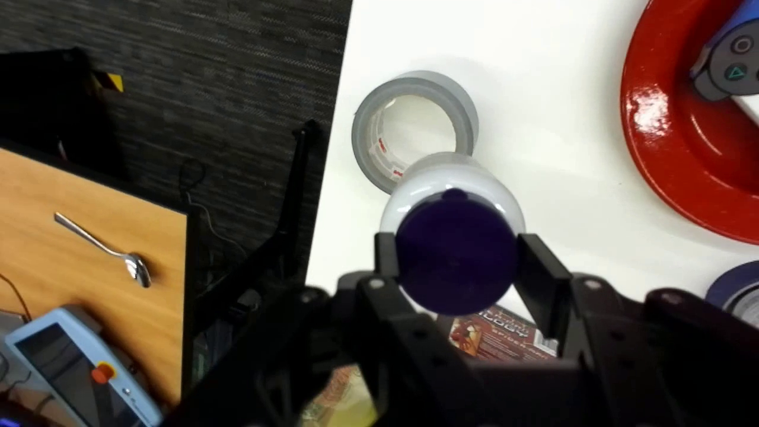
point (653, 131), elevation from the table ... 1.8 cm
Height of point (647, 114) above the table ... 1.9 cm
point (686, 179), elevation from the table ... 1.6 cm
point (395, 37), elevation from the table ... 0.0 cm
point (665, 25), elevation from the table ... 1.6 cm
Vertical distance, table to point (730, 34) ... 4.0 cm
